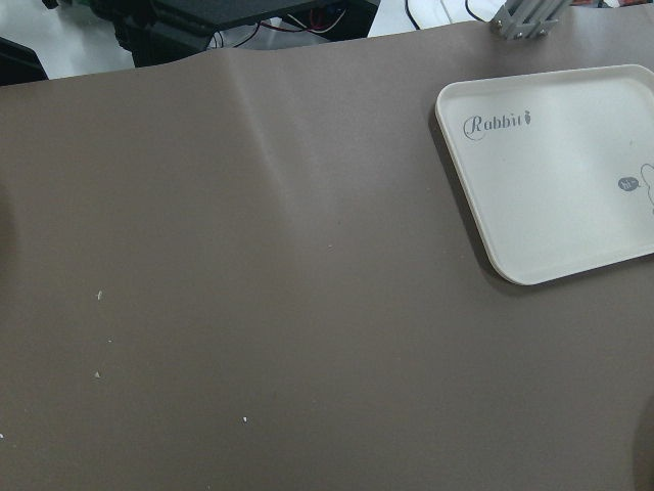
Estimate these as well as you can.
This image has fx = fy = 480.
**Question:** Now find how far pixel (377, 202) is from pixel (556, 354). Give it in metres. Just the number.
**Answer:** 0.216

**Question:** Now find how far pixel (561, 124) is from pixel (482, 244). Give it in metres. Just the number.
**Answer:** 0.184

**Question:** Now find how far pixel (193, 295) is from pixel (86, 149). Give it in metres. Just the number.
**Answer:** 0.158

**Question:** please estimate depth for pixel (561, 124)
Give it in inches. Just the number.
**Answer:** 20.6

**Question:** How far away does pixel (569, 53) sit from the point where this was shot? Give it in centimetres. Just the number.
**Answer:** 56.6

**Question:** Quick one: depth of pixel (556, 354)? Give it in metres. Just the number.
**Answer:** 0.436

